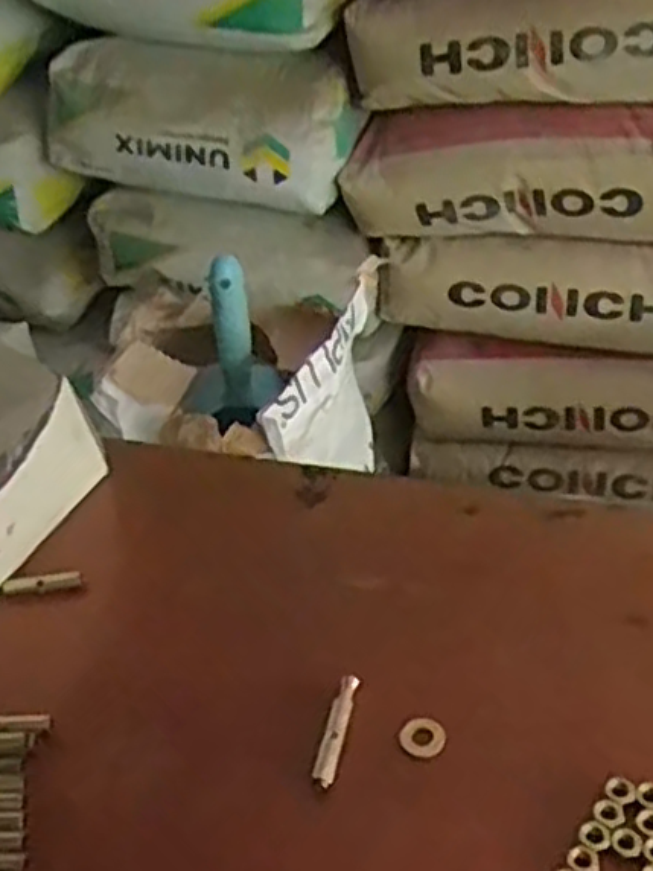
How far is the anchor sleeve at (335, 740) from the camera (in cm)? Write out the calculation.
Edge pixels: (350, 675), (320, 789)
True span ≈ 4.5 cm
Apparent span = √((350 − 320)² + (789 − 675)²) = 118 px
Focal length ≈ 980 px
Depth = focal length × true span ÷ apparent span = 980 × 4.5 ÷ 118 = 37.4 cm
